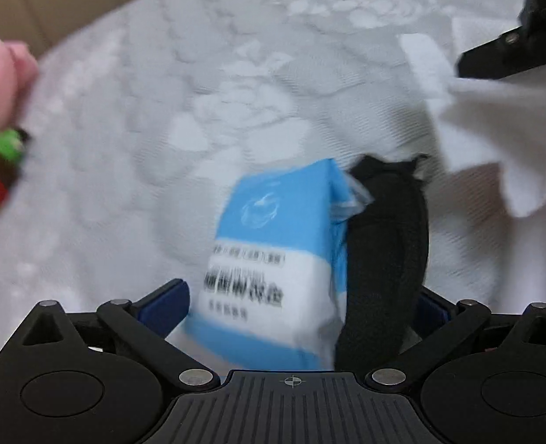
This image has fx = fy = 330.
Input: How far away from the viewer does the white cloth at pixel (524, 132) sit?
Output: 0.108m
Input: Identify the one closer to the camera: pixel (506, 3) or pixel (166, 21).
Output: pixel (506, 3)
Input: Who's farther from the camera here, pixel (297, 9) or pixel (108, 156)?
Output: pixel (297, 9)
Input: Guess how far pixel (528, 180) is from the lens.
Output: 0.115m
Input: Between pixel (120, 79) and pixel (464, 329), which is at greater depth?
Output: pixel (120, 79)
